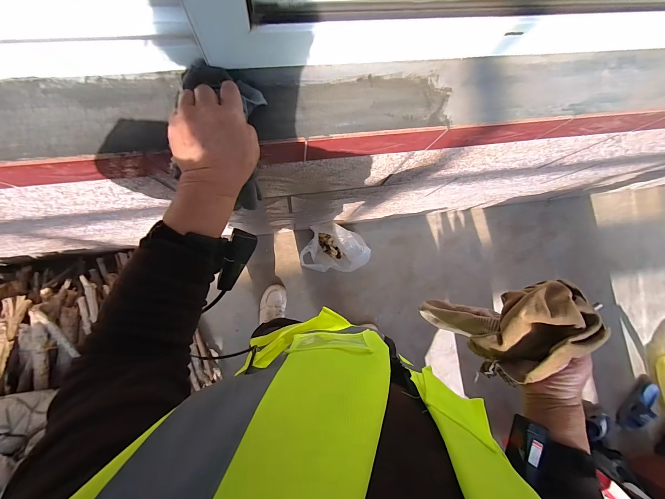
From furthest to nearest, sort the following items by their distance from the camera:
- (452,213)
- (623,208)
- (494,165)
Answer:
1. (623,208)
2. (452,213)
3. (494,165)

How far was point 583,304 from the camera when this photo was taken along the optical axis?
343 mm

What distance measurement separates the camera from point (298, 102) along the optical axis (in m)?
0.384

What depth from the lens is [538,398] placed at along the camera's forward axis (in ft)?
1.215

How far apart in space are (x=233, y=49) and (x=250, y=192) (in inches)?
6.26

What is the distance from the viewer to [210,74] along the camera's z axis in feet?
1.117

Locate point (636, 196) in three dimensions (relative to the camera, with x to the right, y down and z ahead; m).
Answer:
(1.746, -0.306, 1.677)

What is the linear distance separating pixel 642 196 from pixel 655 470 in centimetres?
143.6

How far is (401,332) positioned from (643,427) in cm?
136.5

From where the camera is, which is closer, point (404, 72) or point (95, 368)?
point (95, 368)

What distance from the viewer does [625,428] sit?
1488 millimetres

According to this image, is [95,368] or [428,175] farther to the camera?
[428,175]

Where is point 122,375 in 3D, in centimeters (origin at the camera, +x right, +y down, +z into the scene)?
(-16.8, 10.0, 23.3)

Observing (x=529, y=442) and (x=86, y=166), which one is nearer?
(x=529, y=442)

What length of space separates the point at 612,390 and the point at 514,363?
1.781 metres

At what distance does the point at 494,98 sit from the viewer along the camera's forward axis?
422 mm

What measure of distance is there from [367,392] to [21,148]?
1.529ft

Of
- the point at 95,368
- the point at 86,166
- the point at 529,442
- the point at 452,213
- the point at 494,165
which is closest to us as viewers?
the point at 95,368

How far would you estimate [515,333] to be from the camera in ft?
1.160

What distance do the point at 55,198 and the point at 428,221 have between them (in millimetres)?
1313

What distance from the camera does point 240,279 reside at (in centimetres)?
128.1

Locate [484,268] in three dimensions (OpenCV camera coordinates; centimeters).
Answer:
(74.8, 9.2, 143.6)

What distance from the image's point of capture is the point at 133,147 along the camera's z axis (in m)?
0.353
